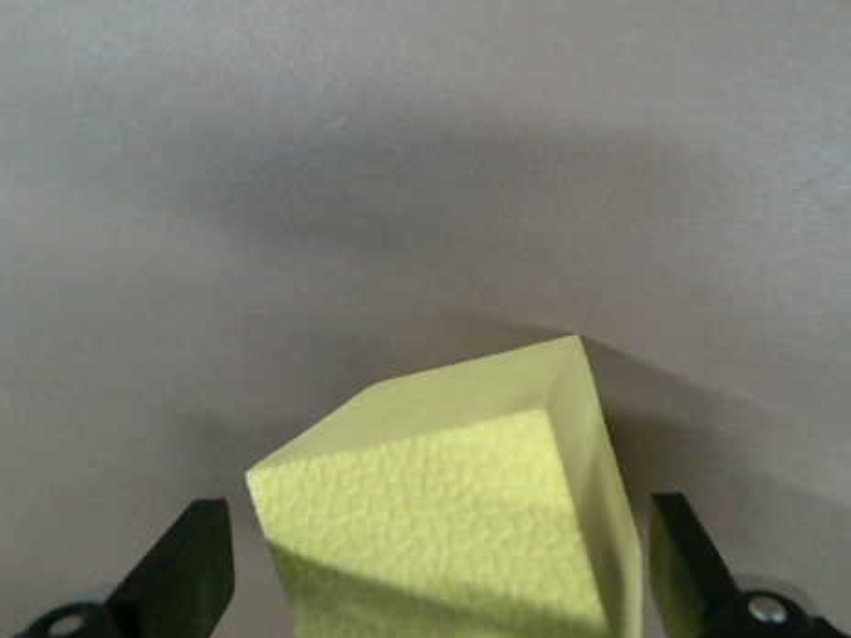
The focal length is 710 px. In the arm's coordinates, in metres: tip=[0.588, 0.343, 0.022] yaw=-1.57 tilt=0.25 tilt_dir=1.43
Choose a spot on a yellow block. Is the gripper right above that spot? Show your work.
Yellow block: pixel (450, 527)
Going straight down, the gripper lands at: (441, 508)
Gap right in the image ≈ 0.015 m
Gap up in the image ≈ 0.016 m, ignoring height (the point only appears below the landing spot because of the viewpoint)
Image right, in the arm's axes = (cos(yaw), sin(yaw)) = (cos(-1.57), sin(-1.57)) = (0.001, -1.000)
Image up, in the arm's axes = (-sin(yaw), cos(yaw)) = (1.000, 0.001)
Move = gap right · image right + gap up · image up = 0.015 · (0.001, -1.000) + 0.016 · (1.000, 0.001) = (0.016, -0.015) m
New position = tip + move = (0.588, 0.343) + (0.016, -0.015) = (0.604, 0.328) m
Distance to move = √(0.016² + (-0.015)²) = 0.022 m
Lined up (within 0.02 m)? 0.022 ≥ 0.02, so no
